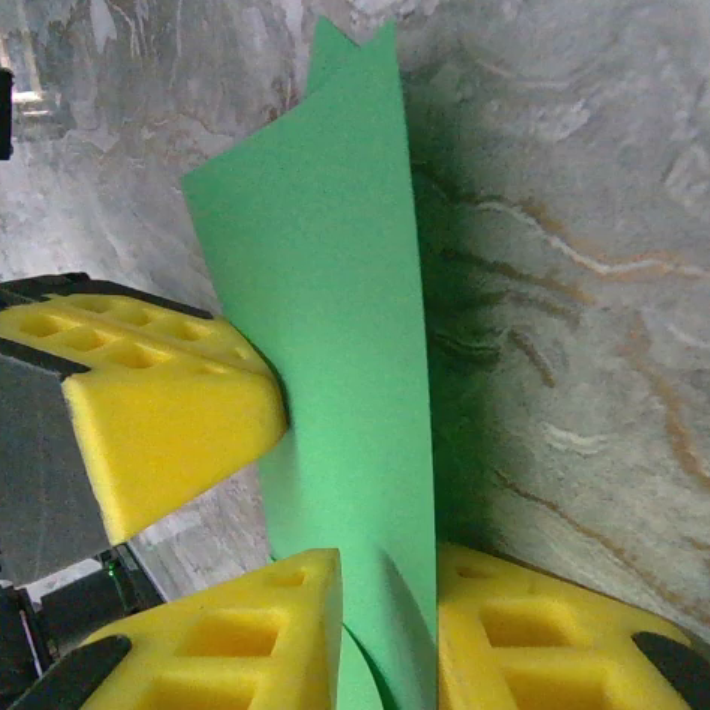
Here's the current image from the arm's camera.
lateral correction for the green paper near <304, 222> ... left
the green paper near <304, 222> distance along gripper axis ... 0.7 in
